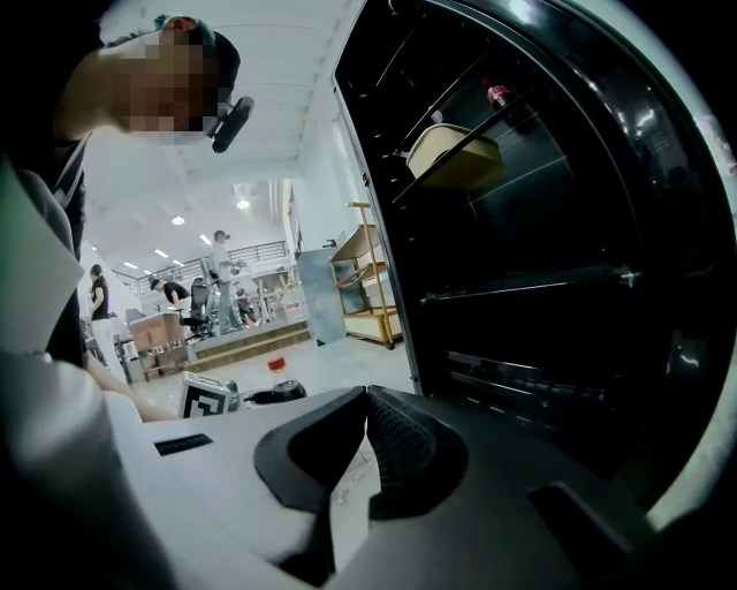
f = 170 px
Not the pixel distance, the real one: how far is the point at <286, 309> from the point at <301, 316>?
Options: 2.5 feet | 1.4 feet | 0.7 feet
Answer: 0.7 feet
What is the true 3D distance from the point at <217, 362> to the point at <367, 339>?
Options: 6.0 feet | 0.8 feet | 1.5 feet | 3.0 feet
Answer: 6.0 feet
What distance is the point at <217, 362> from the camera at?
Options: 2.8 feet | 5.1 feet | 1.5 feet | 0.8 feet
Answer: 5.1 feet
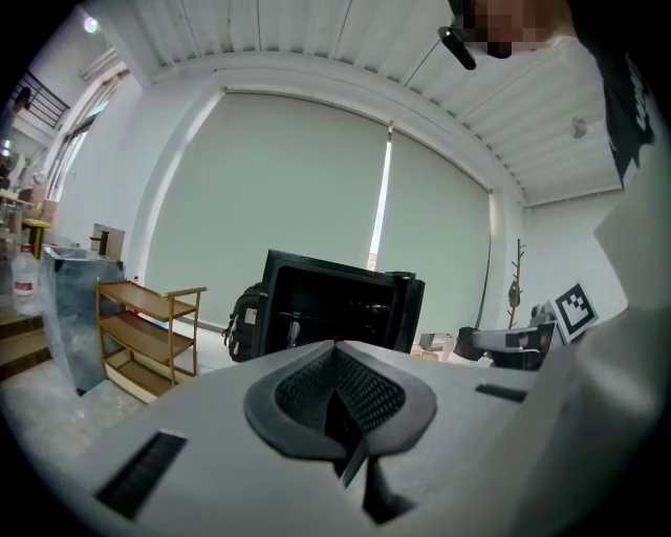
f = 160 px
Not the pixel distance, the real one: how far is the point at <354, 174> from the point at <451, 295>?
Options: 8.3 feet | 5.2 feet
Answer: 5.2 feet
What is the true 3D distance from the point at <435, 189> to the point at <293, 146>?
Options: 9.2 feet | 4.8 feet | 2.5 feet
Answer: 4.8 feet
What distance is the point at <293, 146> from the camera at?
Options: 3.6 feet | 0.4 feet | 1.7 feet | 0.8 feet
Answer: 3.6 feet
